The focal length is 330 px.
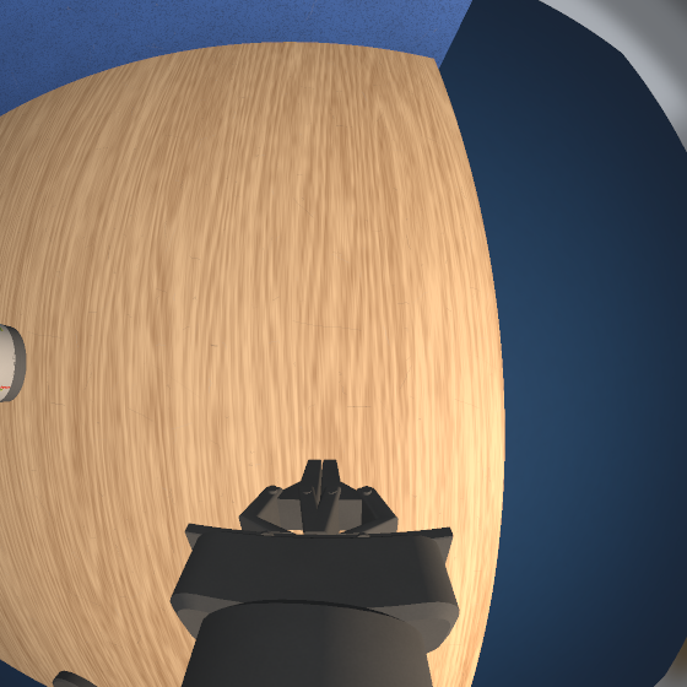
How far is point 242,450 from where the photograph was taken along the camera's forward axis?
0.664 feet

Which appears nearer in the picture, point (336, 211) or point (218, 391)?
point (218, 391)

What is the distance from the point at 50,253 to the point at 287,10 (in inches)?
13.24

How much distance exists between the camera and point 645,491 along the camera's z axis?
1.09 m

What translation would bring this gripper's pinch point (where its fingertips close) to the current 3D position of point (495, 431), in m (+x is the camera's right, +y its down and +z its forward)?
(0.128, -0.001, 0.067)

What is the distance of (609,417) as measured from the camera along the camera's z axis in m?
1.08

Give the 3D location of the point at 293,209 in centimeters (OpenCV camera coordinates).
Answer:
(-3.7, -10.1, 22.9)

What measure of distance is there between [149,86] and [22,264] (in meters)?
0.22

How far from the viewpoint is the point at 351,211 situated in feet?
0.77

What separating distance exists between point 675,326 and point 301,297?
2.32 metres

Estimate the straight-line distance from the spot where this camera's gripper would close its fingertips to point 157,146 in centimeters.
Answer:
29.5

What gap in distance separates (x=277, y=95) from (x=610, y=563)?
7.047 ft

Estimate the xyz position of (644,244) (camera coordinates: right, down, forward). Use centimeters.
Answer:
(179.0, -58.7, 128.4)

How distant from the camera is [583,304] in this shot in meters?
1.12

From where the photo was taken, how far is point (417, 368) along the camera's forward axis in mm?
226

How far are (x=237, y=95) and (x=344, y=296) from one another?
0.753 feet

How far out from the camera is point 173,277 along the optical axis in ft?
0.69

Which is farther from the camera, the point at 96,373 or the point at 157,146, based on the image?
the point at 157,146

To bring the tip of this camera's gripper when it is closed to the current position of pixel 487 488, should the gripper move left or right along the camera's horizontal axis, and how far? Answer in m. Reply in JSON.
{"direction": "right", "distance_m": 0.124}

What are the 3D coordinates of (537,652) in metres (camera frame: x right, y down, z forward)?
(0.987, 1.566, 0.898)

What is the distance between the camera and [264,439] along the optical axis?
205 millimetres

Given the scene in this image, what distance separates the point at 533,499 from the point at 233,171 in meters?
1.32

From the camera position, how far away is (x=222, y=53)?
24.4 centimetres
